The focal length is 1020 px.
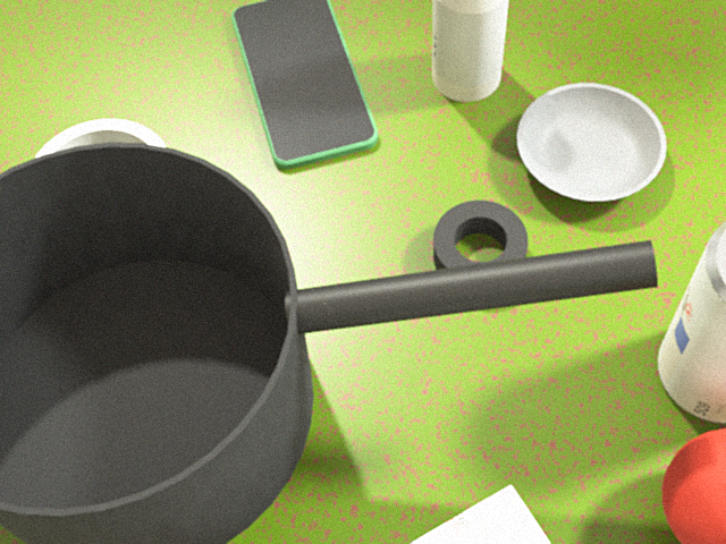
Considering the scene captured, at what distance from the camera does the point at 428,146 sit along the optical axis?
0.670 meters

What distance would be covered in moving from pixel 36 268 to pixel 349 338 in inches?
7.34

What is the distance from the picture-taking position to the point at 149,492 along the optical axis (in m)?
0.441

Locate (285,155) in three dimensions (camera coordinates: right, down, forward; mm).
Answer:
(-50, -75, 662)

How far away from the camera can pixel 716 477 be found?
0.486 meters

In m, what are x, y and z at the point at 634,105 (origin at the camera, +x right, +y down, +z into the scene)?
(0.176, -0.108, 0.657)

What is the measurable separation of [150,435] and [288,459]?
0.283 feet

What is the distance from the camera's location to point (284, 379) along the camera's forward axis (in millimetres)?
476

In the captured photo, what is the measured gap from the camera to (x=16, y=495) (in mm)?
559

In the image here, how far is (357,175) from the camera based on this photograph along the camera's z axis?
0.661 metres

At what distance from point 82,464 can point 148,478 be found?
39 mm

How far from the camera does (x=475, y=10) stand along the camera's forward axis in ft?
2.014

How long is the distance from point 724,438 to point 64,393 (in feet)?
1.187

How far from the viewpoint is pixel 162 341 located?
60.2 centimetres

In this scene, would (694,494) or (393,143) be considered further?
(393,143)

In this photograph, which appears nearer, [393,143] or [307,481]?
[307,481]
